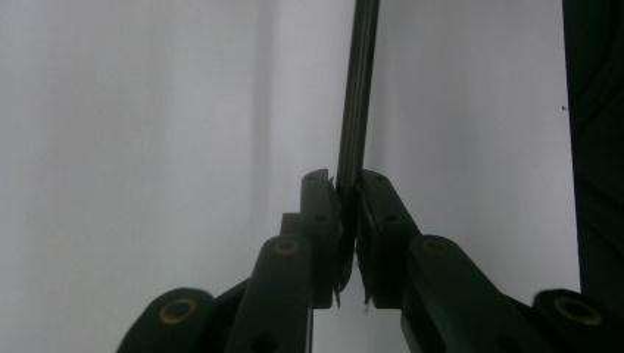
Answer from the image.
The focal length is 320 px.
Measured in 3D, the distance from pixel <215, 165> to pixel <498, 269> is 14.1cm.
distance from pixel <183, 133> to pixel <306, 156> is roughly 6.1cm
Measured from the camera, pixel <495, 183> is 15.3cm away.
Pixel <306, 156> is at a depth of 15.4cm.
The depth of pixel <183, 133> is 15.5cm.
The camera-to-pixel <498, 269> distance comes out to 14.7cm.
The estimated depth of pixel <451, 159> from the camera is 15.4cm.
